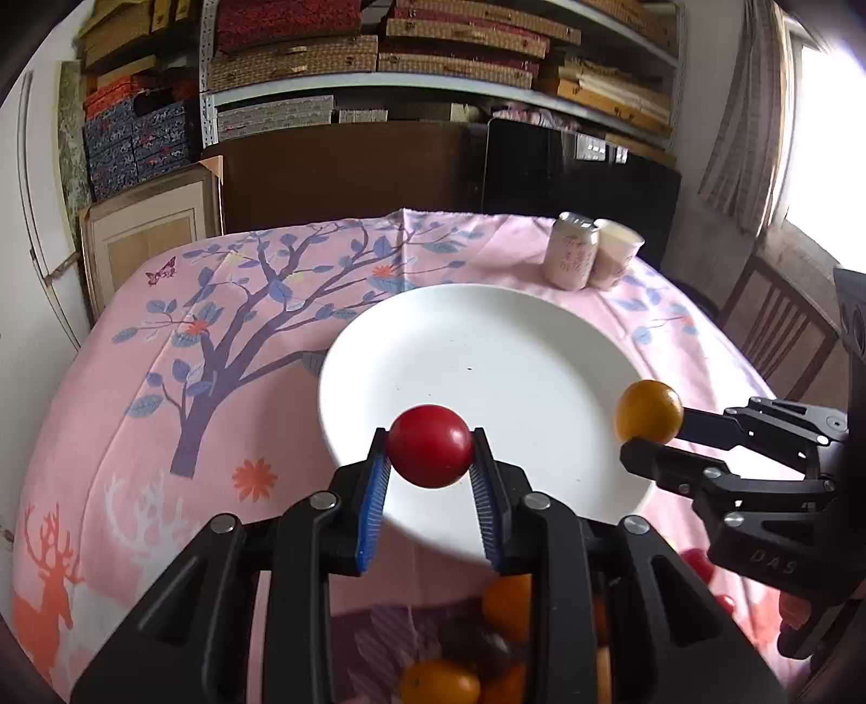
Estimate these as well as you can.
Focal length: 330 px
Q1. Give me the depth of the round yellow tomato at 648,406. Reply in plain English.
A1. 12.8 centimeters, roughly.

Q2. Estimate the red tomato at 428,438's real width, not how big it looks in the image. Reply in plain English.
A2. 2.8 centimeters or so.

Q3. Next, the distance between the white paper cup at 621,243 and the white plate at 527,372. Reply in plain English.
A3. About 23.8 centimeters apart.

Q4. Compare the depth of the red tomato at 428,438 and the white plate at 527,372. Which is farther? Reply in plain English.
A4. The white plate, I'd say.

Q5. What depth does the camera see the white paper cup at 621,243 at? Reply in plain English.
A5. I'd estimate 35.6 centimeters.

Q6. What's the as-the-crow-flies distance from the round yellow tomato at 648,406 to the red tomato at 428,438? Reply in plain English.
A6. They're about 10.4 centimeters apart.

